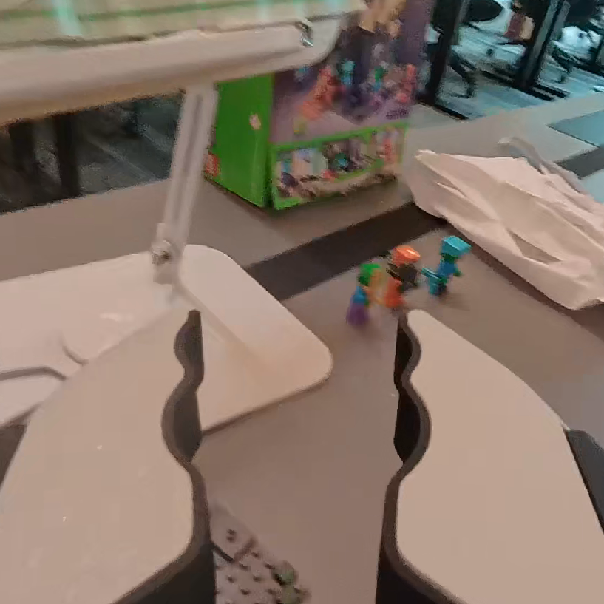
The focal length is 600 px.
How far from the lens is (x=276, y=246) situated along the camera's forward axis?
1.584 feet

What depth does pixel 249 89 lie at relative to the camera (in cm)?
48.3

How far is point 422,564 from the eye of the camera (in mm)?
68

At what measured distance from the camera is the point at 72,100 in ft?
0.769

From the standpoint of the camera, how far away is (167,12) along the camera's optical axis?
0.832ft

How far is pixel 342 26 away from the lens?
0.492 meters

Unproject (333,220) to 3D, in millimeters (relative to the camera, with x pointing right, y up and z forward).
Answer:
(29, 67, 535)

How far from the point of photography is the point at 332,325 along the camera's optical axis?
16.04 inches

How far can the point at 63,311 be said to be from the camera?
0.361 meters

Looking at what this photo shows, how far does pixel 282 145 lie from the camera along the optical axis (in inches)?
19.64
